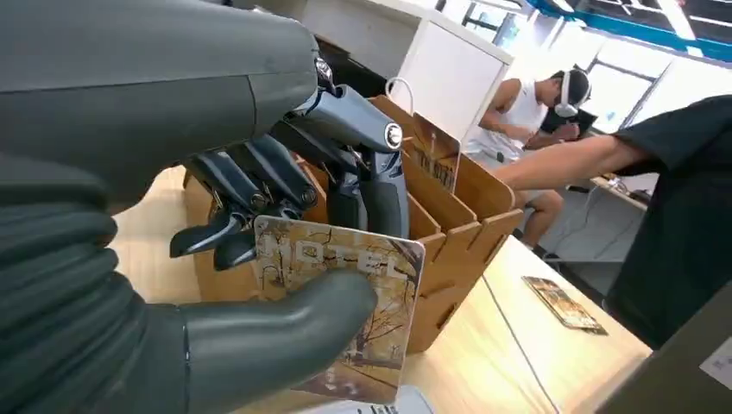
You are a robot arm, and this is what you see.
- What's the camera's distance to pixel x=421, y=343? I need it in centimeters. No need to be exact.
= 26
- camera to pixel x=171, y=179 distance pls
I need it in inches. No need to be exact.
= 13
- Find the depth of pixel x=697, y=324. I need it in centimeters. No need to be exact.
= 16
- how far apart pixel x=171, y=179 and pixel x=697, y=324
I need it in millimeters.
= 382
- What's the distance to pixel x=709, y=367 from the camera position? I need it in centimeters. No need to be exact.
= 16
